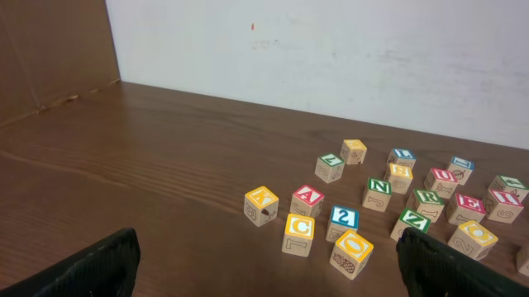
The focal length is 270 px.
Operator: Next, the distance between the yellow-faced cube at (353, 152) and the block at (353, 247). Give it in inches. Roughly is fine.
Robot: Around 8 inches.
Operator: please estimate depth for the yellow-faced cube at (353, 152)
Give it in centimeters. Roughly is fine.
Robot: Around 43 centimeters.
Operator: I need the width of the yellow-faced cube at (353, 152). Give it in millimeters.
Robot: Around 41 millimeters.
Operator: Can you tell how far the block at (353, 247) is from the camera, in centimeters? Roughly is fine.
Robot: Around 26 centimeters.
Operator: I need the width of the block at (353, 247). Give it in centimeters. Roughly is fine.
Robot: Around 3 centimeters.
